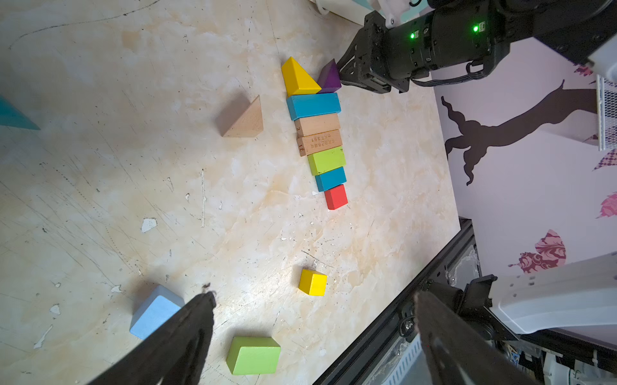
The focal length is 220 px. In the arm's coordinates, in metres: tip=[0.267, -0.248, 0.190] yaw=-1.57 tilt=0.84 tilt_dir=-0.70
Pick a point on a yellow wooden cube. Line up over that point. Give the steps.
Yellow wooden cube: pixel (311, 278)
Where the gripper would land: (216, 253)
Error right in the image ≈ 0.113 m
Error up in the image ≈ -0.038 m
Image right, in the arm's axes = (cos(yaw), sin(yaw)) = (cos(-1.57), sin(-1.57)) = (0.001, -1.000)
Image up, in the arm's axes = (-sin(yaw), cos(yaw)) = (1.000, 0.001)
Move = error right × image right + error up × image up = 0.113 × (0.001, -1.000) + (-0.038) × (1.000, 0.001) = (-0.038, -0.113) m
New position = tip + move = (0.267, -0.248) + (-0.038, -0.113) = (0.229, -0.361) m
Distance to move = √((-0.038)² + (-0.113)²) = 0.119 m
Lined up before moving (within 0.02 m)? 0.119 ≥ 0.02, so no
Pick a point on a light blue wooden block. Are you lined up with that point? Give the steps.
Light blue wooden block: pixel (316, 105)
Where the gripper would land: (216, 253)
Error right in the image ≈ 0.122 m
Error up in the image ≈ 0.189 m
Image right, in the arm's axes = (cos(yaw), sin(yaw)) = (cos(-1.57), sin(-1.57)) = (0.001, -1.000)
Image up, in the arm's axes = (-sin(yaw), cos(yaw)) = (1.000, 0.001)
Move = error right × image right + error up × image up = 0.122 × (0.001, -1.000) + 0.189 × (1.000, 0.001) = (0.189, -0.122) m
New position = tip + move = (0.267, -0.248) + (0.189, -0.122) = (0.456, -0.370) m
Distance to move = √(0.189² + (-0.122)²) = 0.225 m
Lined up (within 0.02 m)? 0.225 ≥ 0.02, so no
